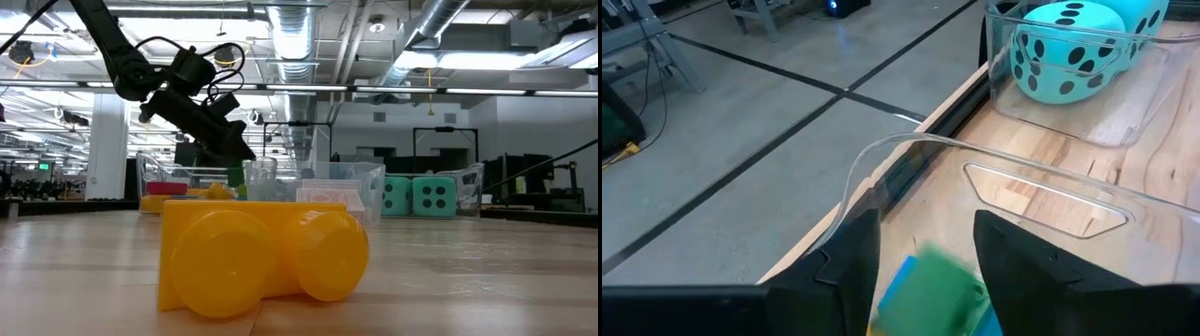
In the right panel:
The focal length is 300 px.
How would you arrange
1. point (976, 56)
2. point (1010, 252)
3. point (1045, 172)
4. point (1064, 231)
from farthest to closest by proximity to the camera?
point (976, 56) > point (1045, 172) > point (1064, 231) > point (1010, 252)

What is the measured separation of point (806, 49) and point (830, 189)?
184.8 cm

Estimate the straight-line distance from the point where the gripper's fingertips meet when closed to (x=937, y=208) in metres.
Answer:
0.150

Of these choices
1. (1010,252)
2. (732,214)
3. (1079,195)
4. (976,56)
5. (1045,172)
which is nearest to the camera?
(1010,252)

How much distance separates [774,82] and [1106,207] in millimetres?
2596

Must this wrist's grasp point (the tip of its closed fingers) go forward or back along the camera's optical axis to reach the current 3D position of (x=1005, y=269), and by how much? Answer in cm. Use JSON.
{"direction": "back", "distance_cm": 2.9}

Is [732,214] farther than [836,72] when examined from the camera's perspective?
No

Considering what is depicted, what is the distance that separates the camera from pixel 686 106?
2.336m

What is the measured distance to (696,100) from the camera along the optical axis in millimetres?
2388

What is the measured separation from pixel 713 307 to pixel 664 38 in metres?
3.018

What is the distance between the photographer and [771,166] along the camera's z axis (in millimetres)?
1710

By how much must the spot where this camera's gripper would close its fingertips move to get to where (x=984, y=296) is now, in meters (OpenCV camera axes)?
(0.030, 0.043, 0.038)

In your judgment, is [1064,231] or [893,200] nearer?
[1064,231]

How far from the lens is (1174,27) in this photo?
1.389 ft

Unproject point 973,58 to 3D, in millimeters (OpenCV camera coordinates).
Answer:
(529, -847, 2264)

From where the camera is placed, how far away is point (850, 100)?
2.084m

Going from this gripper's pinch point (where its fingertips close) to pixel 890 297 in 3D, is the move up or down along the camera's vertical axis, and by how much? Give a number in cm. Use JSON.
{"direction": "down", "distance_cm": 4.7}

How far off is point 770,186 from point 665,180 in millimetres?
713

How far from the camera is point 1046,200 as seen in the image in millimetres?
250

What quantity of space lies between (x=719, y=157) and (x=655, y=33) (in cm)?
118.9

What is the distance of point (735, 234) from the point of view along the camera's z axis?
139.9cm

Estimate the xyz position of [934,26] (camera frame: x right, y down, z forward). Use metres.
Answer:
(0.288, -1.332, 2.776)

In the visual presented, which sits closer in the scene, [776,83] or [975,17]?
[776,83]

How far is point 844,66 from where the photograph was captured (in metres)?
2.454

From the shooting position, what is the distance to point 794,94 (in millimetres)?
2243

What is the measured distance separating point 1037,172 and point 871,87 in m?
2.021

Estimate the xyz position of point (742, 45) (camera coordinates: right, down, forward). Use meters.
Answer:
(-1.677, -1.310, 3.121)
